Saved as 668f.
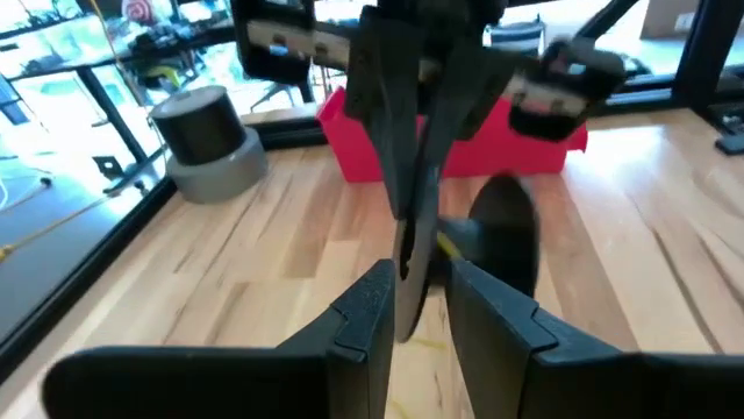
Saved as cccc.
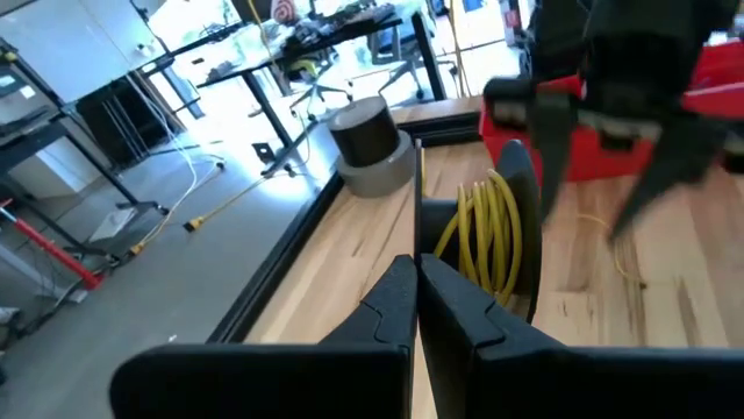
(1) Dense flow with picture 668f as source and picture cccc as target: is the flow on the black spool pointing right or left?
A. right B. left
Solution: A.
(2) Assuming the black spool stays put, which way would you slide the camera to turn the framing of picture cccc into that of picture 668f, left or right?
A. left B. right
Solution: B.
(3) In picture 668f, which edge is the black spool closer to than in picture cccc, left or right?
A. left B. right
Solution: A.
